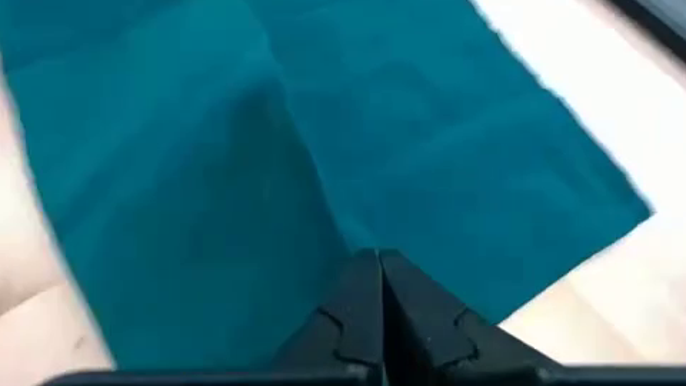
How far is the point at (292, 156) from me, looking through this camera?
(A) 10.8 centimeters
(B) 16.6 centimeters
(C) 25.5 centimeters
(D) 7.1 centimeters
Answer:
C
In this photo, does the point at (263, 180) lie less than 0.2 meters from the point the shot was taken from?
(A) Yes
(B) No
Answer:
B
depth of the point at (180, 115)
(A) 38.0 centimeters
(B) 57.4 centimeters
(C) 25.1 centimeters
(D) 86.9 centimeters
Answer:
C
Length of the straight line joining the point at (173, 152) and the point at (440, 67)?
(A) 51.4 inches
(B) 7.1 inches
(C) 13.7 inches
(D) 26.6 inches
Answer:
B
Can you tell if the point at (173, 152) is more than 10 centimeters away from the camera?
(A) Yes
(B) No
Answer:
A
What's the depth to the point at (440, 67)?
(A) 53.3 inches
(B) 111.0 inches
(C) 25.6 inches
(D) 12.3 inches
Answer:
D
